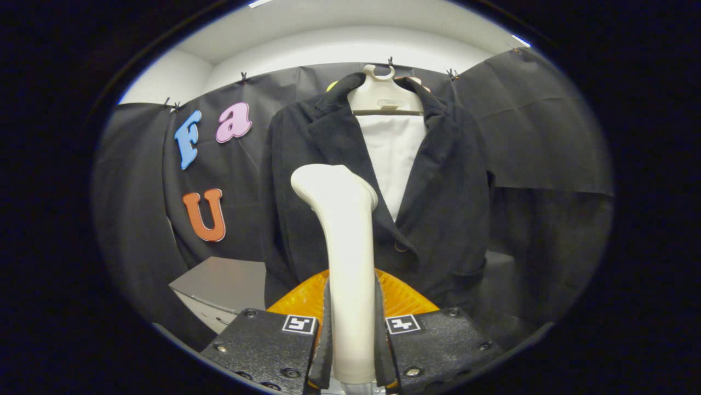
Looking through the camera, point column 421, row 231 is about 0.25 meters away.
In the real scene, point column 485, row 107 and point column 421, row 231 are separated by 0.82 meters, point to point.
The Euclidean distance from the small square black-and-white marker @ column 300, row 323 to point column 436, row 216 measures 0.24 meters.
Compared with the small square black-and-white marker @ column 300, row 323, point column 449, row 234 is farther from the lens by 0.19 meters.
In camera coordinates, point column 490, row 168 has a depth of 0.26 meters.
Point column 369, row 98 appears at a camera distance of 0.26 meters.
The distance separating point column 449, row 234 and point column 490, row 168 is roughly 0.17 meters.
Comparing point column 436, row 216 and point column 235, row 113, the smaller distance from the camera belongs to point column 436, row 216.
